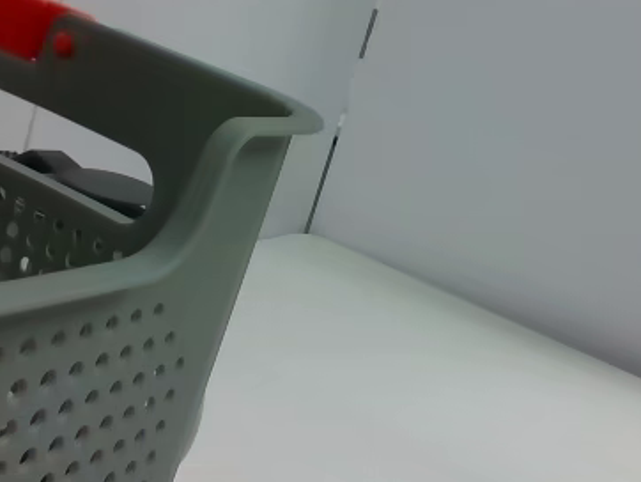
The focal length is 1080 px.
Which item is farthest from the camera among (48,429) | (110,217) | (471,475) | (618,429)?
(618,429)

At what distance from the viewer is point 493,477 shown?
59.2cm

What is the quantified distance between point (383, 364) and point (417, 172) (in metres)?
0.27

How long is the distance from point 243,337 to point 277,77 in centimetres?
23.4

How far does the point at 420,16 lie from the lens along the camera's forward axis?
91.1cm

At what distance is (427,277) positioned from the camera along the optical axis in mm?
943

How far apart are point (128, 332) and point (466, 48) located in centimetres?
67.8

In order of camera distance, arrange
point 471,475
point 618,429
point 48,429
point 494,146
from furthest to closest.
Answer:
point 494,146 > point 618,429 > point 471,475 > point 48,429

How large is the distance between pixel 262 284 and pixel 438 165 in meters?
0.22

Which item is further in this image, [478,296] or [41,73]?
[478,296]

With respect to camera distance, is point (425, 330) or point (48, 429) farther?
point (425, 330)

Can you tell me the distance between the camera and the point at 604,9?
2.817 feet

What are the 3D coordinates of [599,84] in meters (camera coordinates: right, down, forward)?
(0.222, -0.125, 0.869)

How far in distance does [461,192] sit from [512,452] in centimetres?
33.1

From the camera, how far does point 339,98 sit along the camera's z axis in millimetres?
920

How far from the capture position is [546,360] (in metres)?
0.83

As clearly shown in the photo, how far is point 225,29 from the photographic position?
2.387 ft

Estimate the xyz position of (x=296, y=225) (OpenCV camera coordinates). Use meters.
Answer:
(-0.021, -0.013, 0.953)

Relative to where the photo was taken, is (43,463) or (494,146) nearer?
(43,463)

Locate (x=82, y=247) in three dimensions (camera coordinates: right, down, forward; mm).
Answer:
(-87, 2, 390)

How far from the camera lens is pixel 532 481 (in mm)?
603

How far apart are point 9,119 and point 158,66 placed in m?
0.23

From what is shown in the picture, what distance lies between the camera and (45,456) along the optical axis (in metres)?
0.26
